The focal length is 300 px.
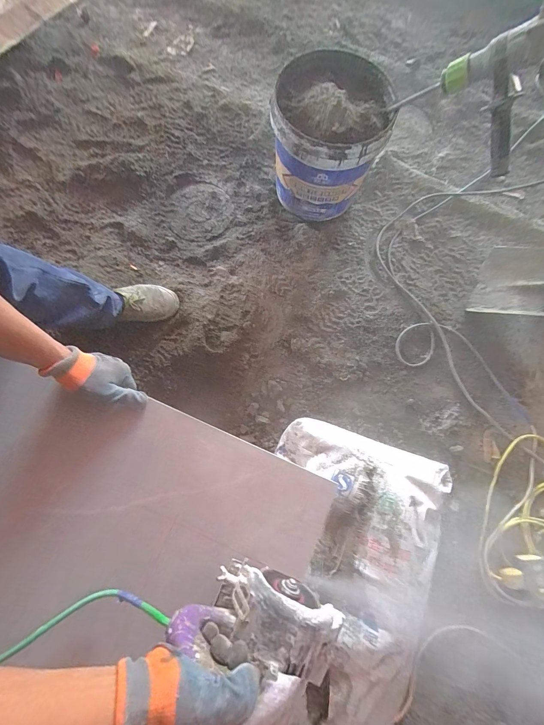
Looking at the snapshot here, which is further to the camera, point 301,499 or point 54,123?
point 54,123

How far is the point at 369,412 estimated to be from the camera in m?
0.87

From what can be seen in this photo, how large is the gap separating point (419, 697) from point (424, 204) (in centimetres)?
139.7

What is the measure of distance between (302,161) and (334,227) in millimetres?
255

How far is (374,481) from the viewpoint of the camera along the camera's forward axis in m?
0.72

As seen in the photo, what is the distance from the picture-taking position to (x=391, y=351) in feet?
2.98

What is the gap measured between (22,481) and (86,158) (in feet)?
3.44

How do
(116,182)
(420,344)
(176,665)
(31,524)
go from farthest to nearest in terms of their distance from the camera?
(116,182) > (420,344) > (31,524) > (176,665)

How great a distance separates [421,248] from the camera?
98.8 cm

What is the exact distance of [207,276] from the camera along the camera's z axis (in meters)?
0.92

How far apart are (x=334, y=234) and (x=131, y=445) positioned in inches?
33.50

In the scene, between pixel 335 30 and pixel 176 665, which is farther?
pixel 335 30

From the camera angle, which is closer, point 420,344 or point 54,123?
point 420,344

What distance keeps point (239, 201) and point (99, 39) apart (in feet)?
3.41

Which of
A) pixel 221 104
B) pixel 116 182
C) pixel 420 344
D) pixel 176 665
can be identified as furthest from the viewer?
pixel 221 104

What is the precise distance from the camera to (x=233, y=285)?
90.8cm

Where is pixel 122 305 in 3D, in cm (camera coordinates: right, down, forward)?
(-38.4, -14.6, 78.0)

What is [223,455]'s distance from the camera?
0.48 metres

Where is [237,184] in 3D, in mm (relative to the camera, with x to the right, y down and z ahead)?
(-118, -617, 1049)

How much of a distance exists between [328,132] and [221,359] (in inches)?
24.60

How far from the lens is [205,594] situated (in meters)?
0.43

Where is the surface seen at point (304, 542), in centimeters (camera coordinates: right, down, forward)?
(5.0, 27.1, 45.8)

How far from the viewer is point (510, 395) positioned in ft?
2.97
